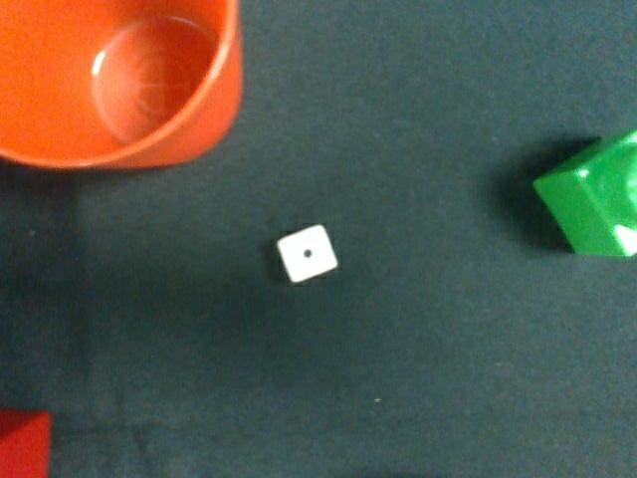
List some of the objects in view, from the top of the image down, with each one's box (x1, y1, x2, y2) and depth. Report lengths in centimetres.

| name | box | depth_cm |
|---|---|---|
| orange plastic cup | [0, 0, 243, 169] | 22.0 |
| green block | [533, 130, 637, 256] | 18.4 |
| white die | [277, 225, 338, 283] | 20.7 |
| red block | [0, 410, 51, 478] | 20.6 |

